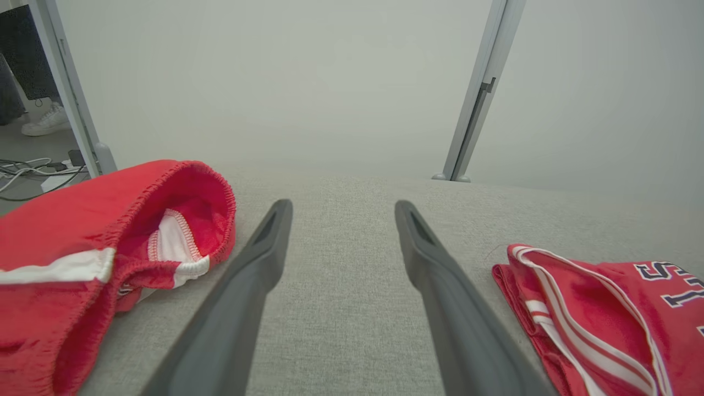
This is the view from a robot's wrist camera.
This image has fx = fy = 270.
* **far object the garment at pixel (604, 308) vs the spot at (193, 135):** The spot at (193, 135).
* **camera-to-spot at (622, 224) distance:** 36.8 centimeters.
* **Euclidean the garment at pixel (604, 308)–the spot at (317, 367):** 22.3 centimeters.
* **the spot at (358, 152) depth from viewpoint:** 73.2 centimeters.
